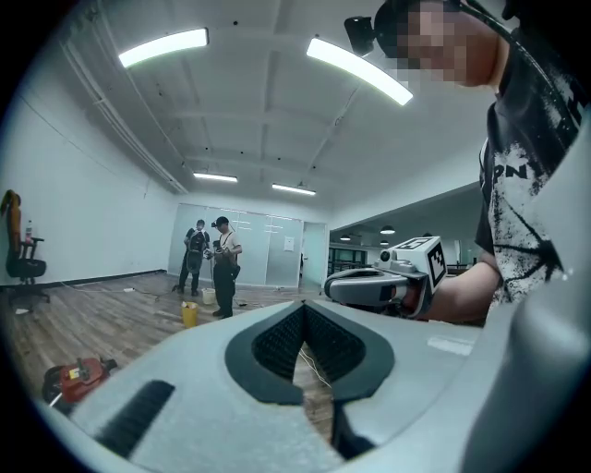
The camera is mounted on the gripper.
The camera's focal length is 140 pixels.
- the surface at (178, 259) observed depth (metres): 3.64
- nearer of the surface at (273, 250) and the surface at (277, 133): surface at (277, 133)
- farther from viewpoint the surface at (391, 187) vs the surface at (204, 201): surface at (204, 201)
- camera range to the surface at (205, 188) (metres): 4.10
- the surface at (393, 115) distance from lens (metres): 1.92
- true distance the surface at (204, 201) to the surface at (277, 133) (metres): 3.19
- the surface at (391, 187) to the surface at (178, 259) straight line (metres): 6.20
